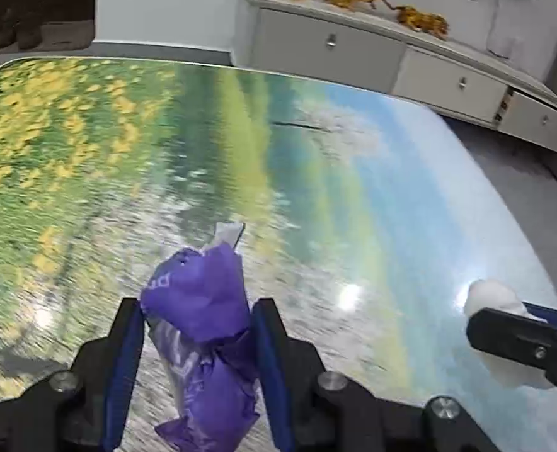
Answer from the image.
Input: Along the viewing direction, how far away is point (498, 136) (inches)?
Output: The camera is 75 in from point (498, 136).
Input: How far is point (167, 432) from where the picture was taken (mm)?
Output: 103 mm from the camera.
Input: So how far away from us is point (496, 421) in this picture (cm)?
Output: Approximately 19 cm.
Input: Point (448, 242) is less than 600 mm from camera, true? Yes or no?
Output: yes
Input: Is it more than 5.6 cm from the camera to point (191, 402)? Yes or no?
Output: yes
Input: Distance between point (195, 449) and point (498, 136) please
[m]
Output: roughly 2.28 m
